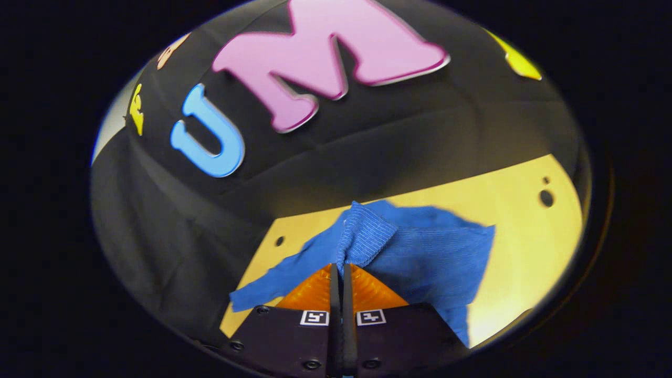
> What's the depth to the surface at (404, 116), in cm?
That's 25.4 centimeters.
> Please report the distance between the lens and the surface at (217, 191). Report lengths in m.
About 0.583 meters.
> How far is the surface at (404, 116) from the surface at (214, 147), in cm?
49.7 centimeters or so.
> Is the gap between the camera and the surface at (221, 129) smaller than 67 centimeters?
Yes.
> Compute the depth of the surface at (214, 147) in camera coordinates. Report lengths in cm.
The camera is 38.1 centimeters from the surface at (214, 147).
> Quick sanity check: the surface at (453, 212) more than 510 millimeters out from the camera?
No.
